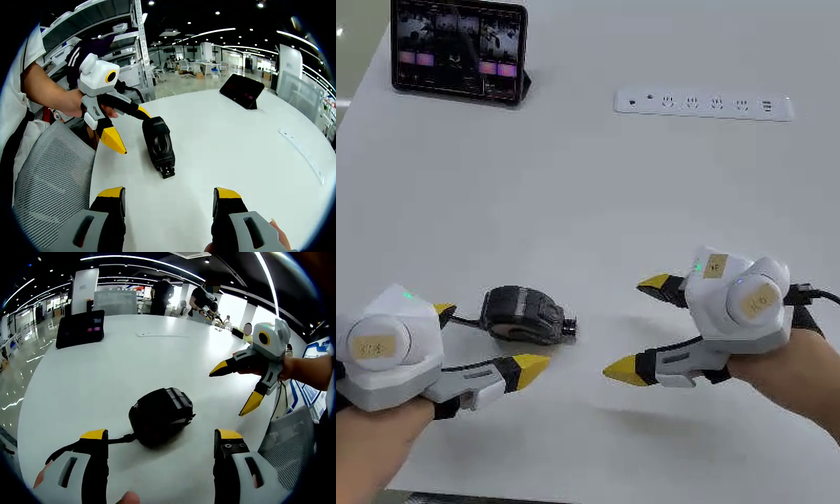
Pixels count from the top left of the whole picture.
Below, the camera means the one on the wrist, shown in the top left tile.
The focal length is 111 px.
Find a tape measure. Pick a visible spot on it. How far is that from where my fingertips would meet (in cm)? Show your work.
Where the fingertips would meet: at (173, 184), depth ≈ 12.5 cm
Tape measure: at (160, 144), depth ≈ 19.5 cm
Forward = object depth − fingertip depth = 19.5 − 12.5 = 7.0 cm
Right of the fingertips ≈ -2.1 cm
Down from the fingertips ≈ -4.2 cm
Distance = √(forward² + right² + down²) = √(7.0² + (-2.1)² + (-4.2)²) = 8.4 cm
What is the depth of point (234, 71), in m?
3.800
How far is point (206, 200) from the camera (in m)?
0.154
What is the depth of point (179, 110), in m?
0.420
